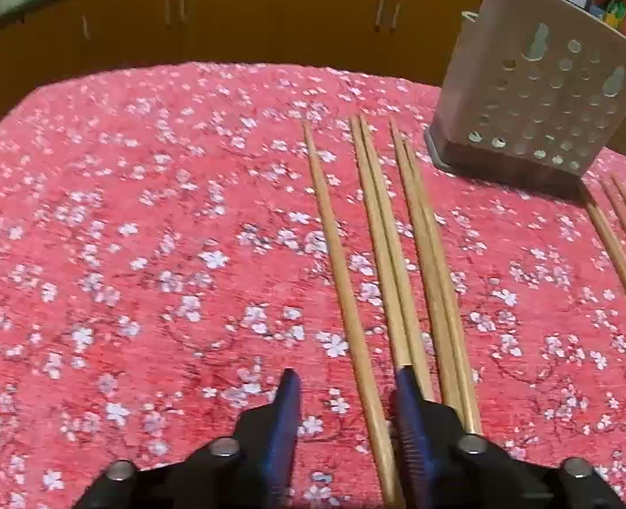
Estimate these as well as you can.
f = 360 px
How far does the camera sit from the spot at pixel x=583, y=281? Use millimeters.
Depth: 179 millimeters.
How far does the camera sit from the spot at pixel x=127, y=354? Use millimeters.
Depth: 133 millimeters.
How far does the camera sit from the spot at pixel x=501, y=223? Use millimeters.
Depth: 204 millimeters.
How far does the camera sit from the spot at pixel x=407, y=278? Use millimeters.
Depth: 165 millimeters.
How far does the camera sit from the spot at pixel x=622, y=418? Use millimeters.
Depth: 119 millimeters.
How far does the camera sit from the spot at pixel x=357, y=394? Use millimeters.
Depth: 131 millimeters.
